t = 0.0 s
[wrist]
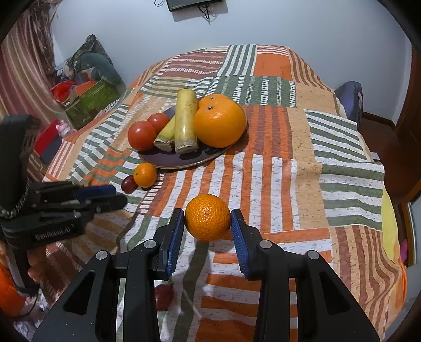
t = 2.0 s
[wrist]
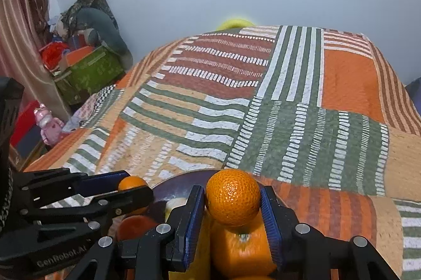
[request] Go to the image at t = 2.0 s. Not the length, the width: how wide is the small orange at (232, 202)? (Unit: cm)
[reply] About 3.4 centimetres
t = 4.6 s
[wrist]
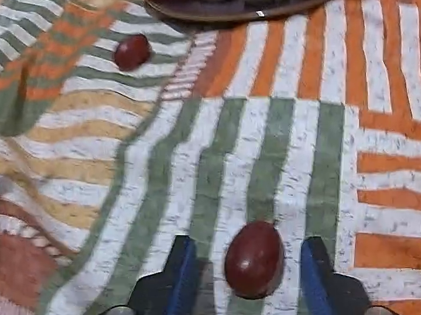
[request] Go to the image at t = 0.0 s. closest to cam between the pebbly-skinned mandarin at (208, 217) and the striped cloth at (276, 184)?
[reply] The pebbly-skinned mandarin
